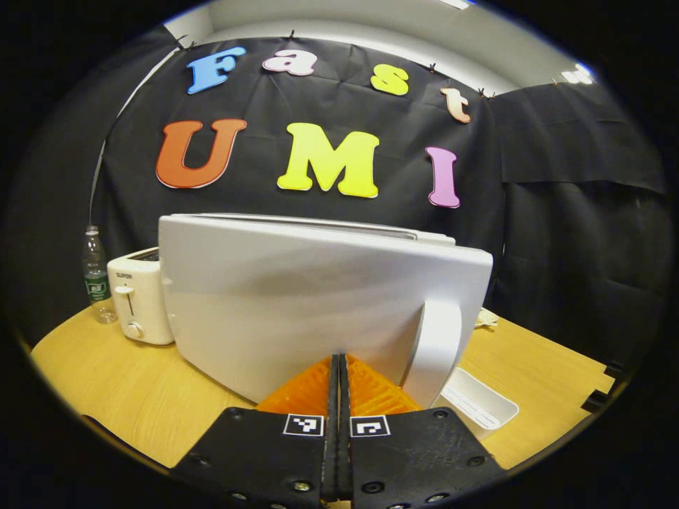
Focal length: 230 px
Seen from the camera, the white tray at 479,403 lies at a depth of 19 cm.
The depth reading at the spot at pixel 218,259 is 16 cm.
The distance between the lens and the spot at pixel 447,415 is 6 cm.
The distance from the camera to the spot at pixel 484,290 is 11 cm.
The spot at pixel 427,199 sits 77 cm from the camera.
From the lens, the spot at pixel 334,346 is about 14 cm away.
